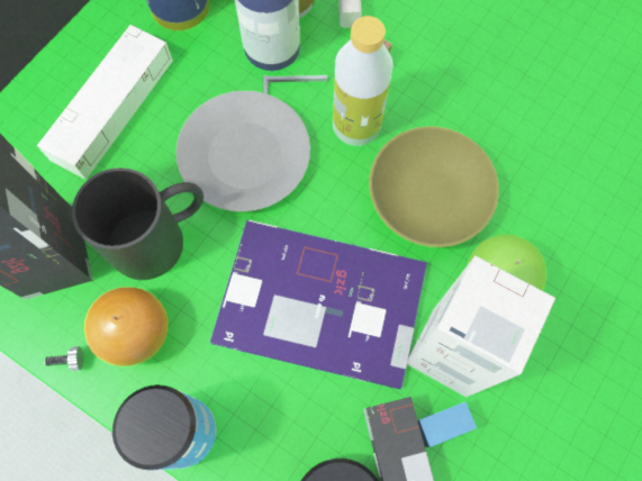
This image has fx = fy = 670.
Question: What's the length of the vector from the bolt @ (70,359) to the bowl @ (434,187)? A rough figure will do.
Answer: roughly 0.41 meters

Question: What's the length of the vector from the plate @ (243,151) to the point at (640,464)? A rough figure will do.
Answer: roughly 0.52 meters

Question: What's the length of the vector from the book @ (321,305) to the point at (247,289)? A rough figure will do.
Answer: roughly 0.08 meters

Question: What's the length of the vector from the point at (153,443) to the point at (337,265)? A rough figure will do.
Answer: roughly 0.26 meters

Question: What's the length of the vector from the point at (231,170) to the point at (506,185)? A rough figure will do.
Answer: roughly 0.31 meters

